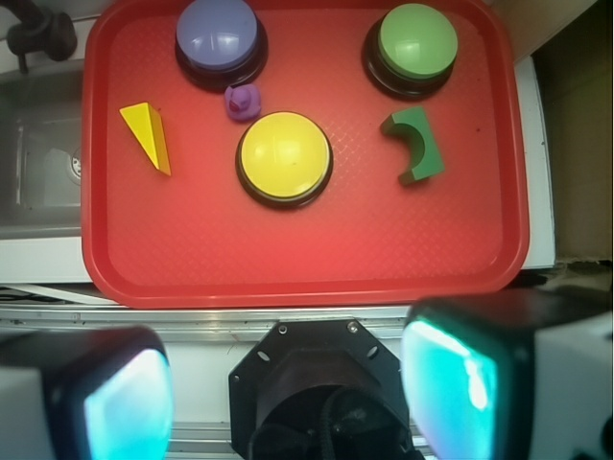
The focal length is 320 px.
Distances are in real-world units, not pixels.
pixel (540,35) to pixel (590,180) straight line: 14 cm
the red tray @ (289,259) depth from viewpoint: 29 cm
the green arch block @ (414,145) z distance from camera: 28 cm
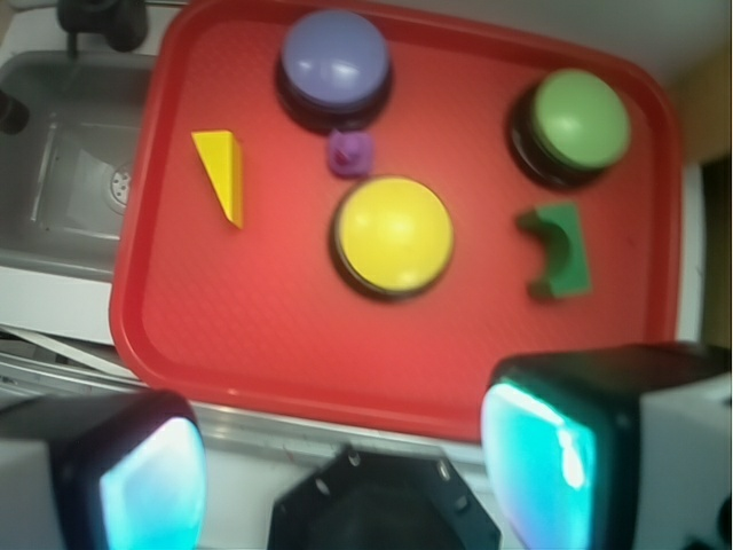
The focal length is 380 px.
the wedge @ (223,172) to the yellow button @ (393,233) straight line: 12 cm
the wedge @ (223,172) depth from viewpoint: 24 cm
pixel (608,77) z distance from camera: 28 cm
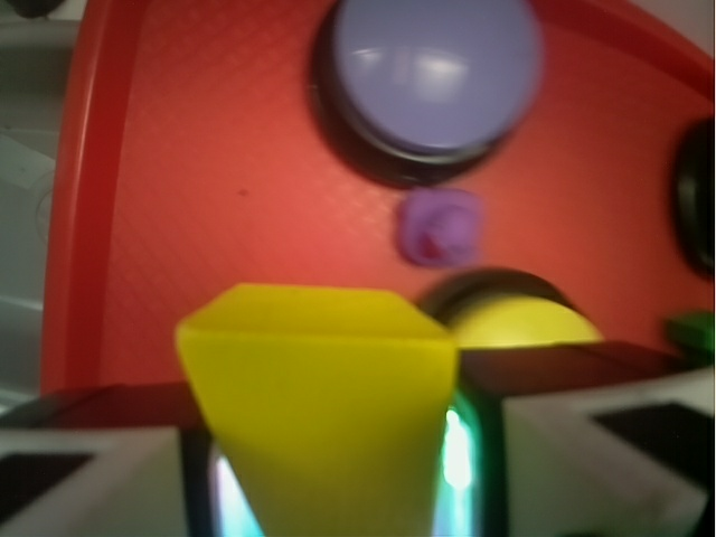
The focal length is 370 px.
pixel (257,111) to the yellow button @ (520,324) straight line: 13 cm
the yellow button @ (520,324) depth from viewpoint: 13 cm
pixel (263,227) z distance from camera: 15 cm
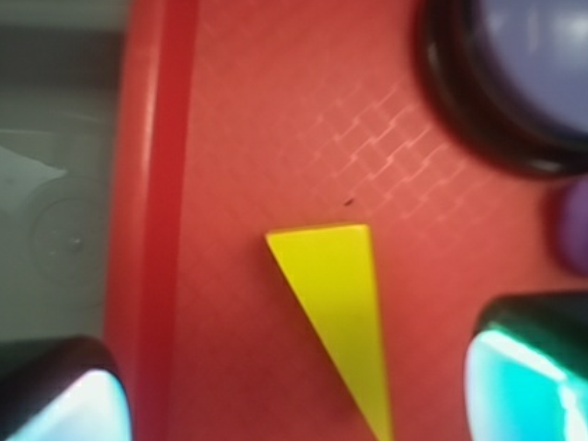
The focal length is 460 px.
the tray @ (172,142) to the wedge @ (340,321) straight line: 7 cm
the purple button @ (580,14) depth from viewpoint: 11 cm
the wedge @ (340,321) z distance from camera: 12 cm
